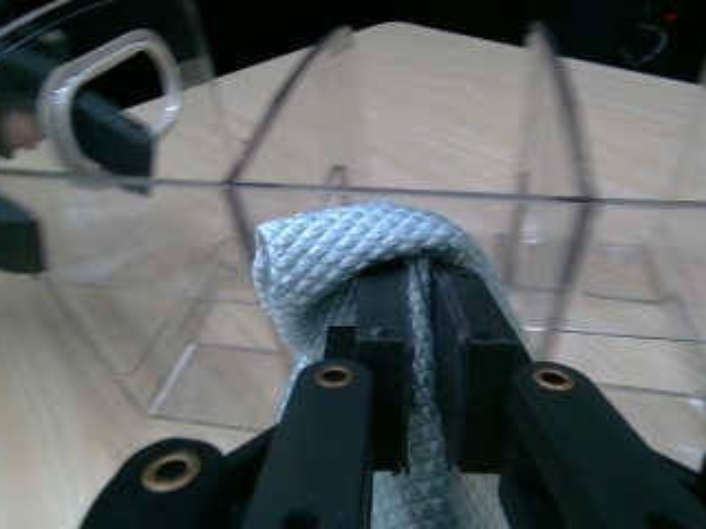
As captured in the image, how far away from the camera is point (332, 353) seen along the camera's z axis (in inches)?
3.23

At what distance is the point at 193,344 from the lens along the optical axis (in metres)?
0.244

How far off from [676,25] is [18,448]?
2.069m

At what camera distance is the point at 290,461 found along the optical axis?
0.053m

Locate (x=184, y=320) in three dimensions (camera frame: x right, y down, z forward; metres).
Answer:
(-0.090, 0.030, 0.258)

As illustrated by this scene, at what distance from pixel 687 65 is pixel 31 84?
1.997m

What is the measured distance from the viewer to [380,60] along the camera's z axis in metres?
0.544

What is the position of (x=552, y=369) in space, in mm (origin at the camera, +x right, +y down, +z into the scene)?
(29, 15, 68)

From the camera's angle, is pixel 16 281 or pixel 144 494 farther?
pixel 16 281

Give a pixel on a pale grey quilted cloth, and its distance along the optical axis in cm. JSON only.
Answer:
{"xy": [343, 265], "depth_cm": 9.3}

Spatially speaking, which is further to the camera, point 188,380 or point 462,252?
point 188,380

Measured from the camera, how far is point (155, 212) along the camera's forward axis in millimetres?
138

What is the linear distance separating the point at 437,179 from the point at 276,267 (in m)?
0.268

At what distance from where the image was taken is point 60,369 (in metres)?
0.240

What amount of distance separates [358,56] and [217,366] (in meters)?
0.450

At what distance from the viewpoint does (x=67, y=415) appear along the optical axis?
220 mm

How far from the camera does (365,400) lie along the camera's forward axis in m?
0.062

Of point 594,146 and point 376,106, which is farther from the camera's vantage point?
point 376,106
